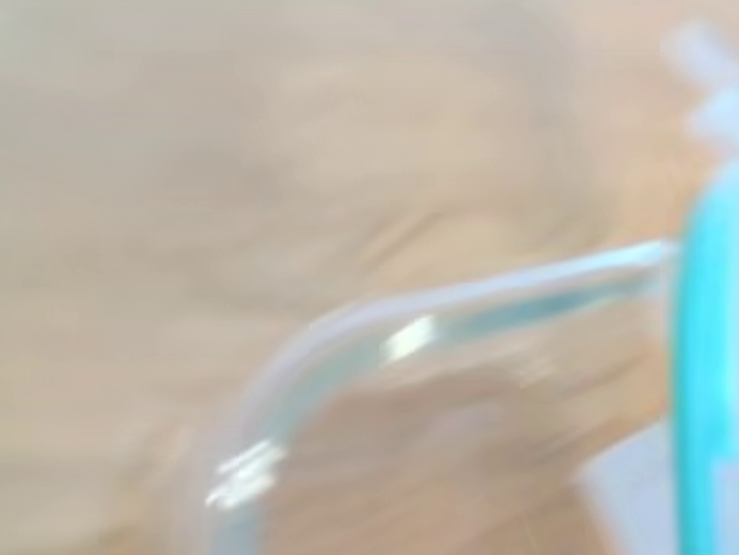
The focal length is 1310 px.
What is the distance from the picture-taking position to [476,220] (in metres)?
0.287

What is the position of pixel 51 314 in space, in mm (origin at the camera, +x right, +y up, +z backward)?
(-55, -6, -232)

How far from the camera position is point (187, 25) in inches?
9.79

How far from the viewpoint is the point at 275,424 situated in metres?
0.256

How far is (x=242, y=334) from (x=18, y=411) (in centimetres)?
4.5

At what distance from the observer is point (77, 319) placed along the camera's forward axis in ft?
0.770

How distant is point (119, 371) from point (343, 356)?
47 mm

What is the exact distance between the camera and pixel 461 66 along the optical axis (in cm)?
28.7

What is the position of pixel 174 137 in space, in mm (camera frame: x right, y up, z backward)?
(-37, 26, -246)

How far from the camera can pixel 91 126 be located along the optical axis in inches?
9.33

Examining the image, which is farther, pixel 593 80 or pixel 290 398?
pixel 593 80

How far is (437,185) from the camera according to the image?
0.281m

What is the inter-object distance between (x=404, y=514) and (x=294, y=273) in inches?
2.15

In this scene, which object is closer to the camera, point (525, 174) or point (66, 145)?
point (66, 145)

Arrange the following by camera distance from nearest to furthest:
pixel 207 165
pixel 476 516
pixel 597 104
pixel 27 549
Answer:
pixel 27 549 < pixel 207 165 < pixel 476 516 < pixel 597 104

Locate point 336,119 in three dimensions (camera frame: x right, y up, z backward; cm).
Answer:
(-0.7, 3.2, -26.7)

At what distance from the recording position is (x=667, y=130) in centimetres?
32.3

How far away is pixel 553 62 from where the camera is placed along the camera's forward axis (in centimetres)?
30.2

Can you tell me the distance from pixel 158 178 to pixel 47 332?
3.5 centimetres

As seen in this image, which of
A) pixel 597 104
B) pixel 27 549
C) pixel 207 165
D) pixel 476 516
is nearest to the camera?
pixel 27 549

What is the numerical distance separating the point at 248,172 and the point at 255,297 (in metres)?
0.024

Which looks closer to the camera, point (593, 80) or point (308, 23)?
point (308, 23)
